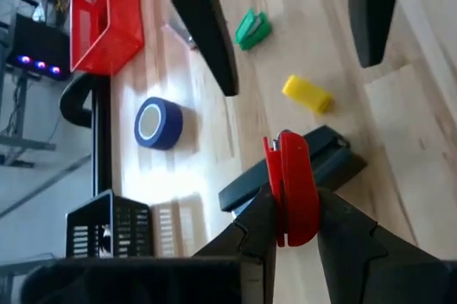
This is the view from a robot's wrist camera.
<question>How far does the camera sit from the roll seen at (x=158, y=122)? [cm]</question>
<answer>Around 31.7cm.</answer>
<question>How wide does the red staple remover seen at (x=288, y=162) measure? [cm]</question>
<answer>1.4cm wide.</answer>
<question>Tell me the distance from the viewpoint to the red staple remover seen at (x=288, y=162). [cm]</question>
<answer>It's 9.1cm away.</answer>
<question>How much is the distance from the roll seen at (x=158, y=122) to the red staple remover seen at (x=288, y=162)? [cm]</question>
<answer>roughly 26.6cm</answer>
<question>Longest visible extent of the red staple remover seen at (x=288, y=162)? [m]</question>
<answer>I'd guess 0.038m.</answer>
